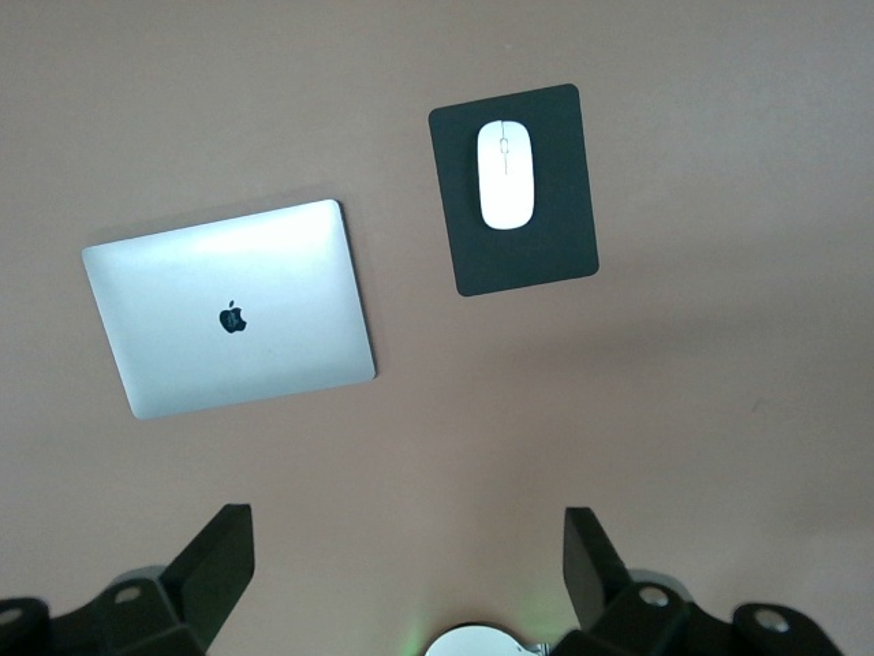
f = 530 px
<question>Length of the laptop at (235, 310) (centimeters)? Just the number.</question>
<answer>30.7</answer>
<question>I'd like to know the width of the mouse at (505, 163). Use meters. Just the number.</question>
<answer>0.057</answer>
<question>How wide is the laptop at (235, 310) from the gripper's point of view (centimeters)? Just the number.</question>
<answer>21.4</answer>
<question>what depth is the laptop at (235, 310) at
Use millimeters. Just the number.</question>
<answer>618</answer>
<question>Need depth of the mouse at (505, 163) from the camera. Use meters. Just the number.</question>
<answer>0.555</answer>
